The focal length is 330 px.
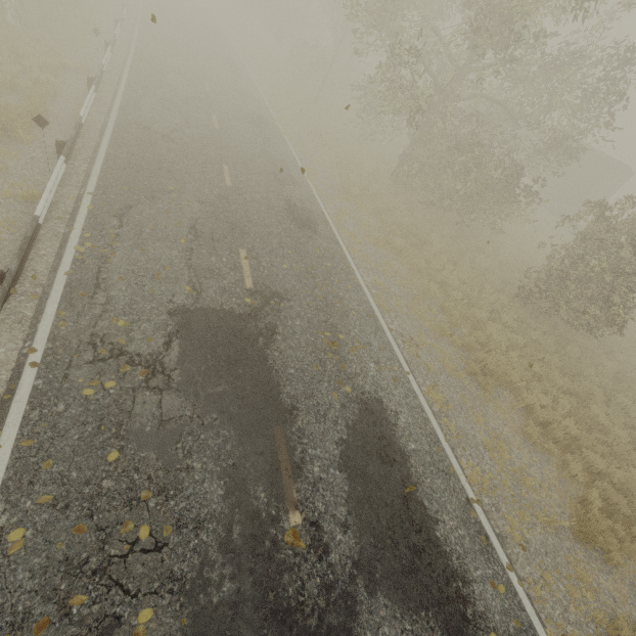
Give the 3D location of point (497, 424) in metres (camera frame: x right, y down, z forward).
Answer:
(4.47, 2.66, 8.16)

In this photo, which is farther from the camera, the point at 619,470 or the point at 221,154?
the point at 221,154

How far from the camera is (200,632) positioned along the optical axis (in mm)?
3709

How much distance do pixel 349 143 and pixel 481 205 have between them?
34.0 ft

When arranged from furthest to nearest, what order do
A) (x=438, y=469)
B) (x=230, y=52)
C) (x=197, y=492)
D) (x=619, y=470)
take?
1. (x=230, y=52)
2. (x=619, y=470)
3. (x=438, y=469)
4. (x=197, y=492)

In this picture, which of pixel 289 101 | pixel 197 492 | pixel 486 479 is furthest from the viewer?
pixel 289 101

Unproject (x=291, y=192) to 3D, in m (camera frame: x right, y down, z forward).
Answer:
(-0.99, -4.77, 12.41)

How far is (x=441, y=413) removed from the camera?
767 cm

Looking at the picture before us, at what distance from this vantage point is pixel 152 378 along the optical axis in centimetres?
551

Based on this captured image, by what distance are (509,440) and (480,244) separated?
1125 centimetres

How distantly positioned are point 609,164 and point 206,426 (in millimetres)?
32061

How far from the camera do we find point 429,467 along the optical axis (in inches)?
250

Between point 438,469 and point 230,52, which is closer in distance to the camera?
point 438,469

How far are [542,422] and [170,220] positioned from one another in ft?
37.6

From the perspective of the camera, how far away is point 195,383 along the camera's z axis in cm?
570

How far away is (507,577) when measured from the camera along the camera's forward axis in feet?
18.0

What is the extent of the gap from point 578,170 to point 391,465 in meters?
30.5

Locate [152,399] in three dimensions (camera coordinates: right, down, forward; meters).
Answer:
(-2.65, 1.30, 5.28)

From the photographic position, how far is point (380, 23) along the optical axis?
1369cm

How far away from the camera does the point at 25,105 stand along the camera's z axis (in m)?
9.52

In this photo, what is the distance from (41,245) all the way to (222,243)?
372 centimetres

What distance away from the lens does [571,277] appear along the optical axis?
11.3m

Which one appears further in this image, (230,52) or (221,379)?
(230,52)
